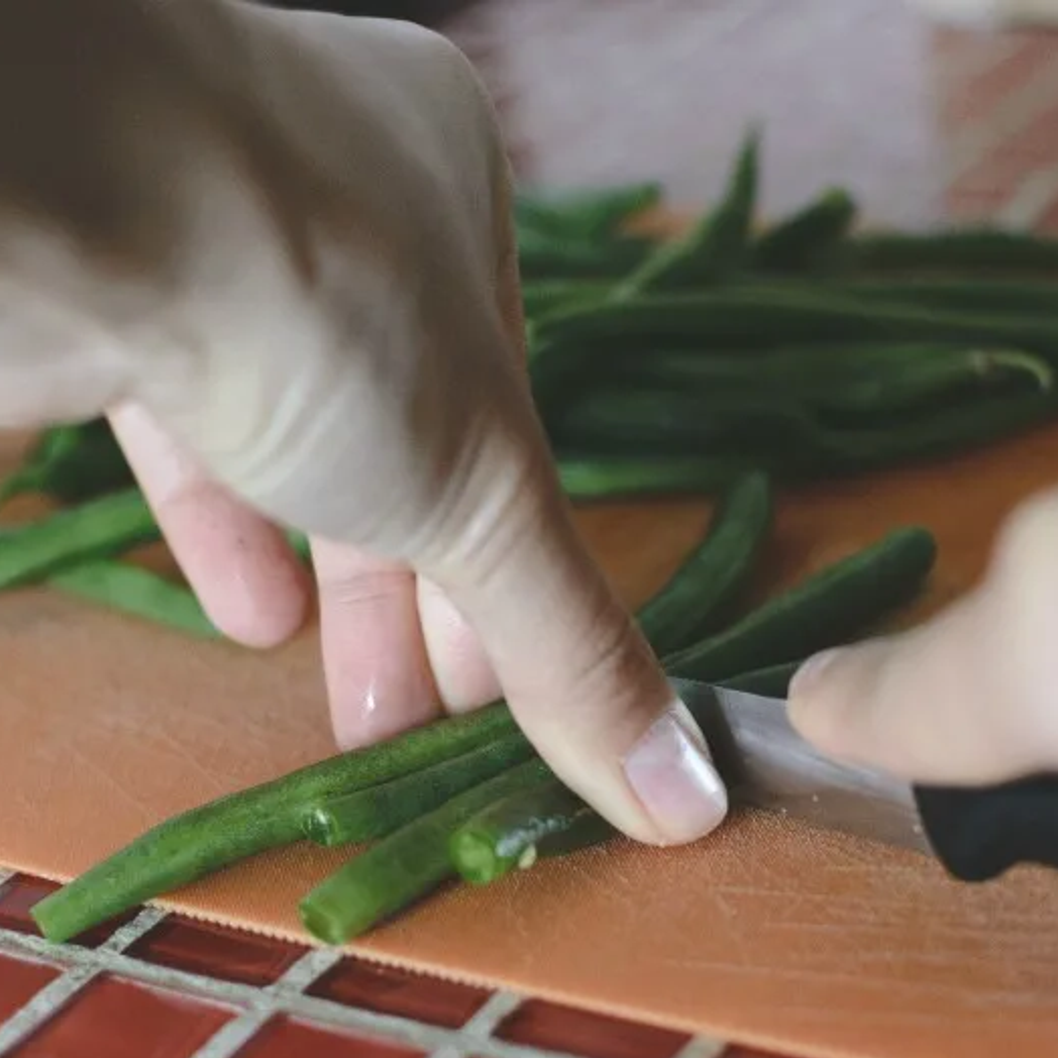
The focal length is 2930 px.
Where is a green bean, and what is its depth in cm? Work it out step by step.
Position in the image: (354, 770)
Edge pixels: (45, 933), (766, 515)
Size in pixels = sqrt((766 - 45)**2 + (933 - 515)**2) = 833 px
Actual size ~ 12.6 cm
Depth = focal length * actual size / size in pixels = 2930 * 12.6 / 833 = 44.3 cm
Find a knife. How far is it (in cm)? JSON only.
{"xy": [929, 812], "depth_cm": 38.3}
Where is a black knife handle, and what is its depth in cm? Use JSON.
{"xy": [1044, 828], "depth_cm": 35.8}
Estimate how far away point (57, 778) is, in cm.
48.2
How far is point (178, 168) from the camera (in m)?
0.349
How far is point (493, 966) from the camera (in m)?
0.421
